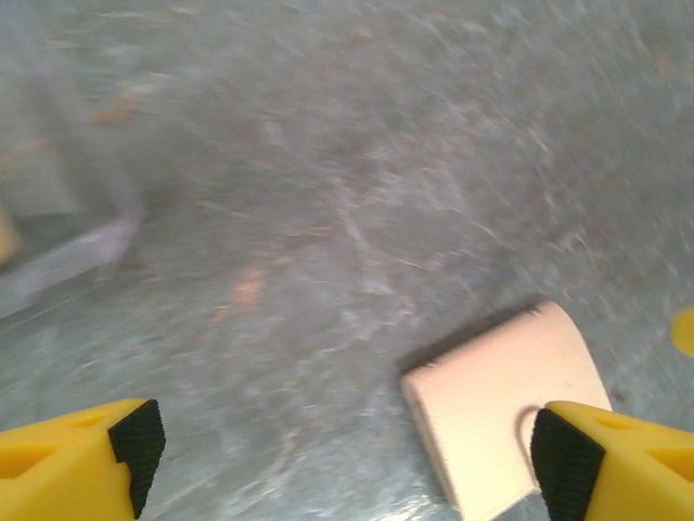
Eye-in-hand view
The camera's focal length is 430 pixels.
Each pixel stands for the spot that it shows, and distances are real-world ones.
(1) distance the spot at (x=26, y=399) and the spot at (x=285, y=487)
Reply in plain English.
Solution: Measured in 3D, the distance from the spot at (x=26, y=399) to the spot at (x=285, y=487) is 0.112 m.
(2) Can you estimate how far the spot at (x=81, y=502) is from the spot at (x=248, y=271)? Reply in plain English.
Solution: Measured point to point, the spot at (x=248, y=271) and the spot at (x=81, y=502) are 0.138 m apart.
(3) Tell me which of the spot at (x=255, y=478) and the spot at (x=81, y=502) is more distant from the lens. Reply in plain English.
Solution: Comparing how far the spot at (x=255, y=478) and the spot at (x=81, y=502) are from the camera, the farther is the spot at (x=255, y=478).
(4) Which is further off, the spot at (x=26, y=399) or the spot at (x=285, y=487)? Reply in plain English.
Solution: Of the spot at (x=26, y=399) and the spot at (x=285, y=487), the more distant from the viewpoint is the spot at (x=285, y=487).
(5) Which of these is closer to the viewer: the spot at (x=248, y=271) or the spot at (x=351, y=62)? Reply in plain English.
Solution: Comparing the spot at (x=248, y=271) and the spot at (x=351, y=62), the smaller distance from the camera belongs to the spot at (x=248, y=271).
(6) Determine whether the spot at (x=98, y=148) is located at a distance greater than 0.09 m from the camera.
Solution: Yes
